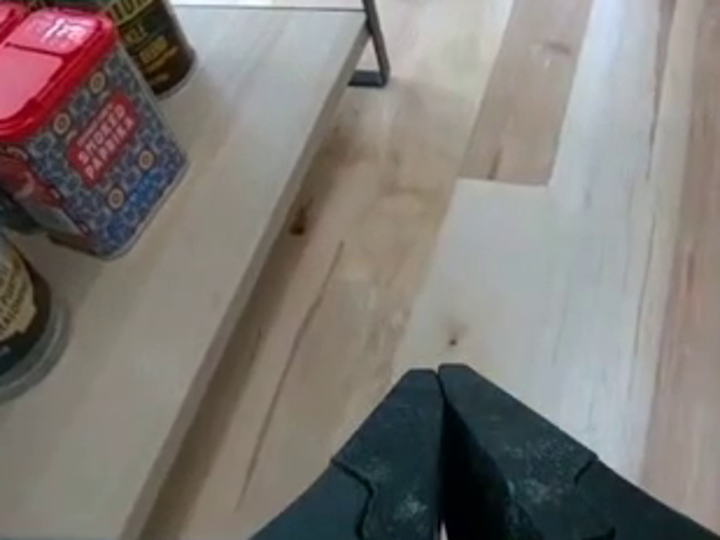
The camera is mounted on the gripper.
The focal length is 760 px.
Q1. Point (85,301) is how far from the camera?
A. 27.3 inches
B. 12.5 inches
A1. B.

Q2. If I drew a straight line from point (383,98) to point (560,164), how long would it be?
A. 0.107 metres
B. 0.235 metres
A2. A.

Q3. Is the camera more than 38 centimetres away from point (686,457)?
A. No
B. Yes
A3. A.

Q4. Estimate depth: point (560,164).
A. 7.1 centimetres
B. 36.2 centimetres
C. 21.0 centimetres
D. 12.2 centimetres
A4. B.

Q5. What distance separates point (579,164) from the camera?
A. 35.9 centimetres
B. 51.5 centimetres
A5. A.

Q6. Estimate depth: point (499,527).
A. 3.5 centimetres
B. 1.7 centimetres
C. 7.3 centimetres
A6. C.

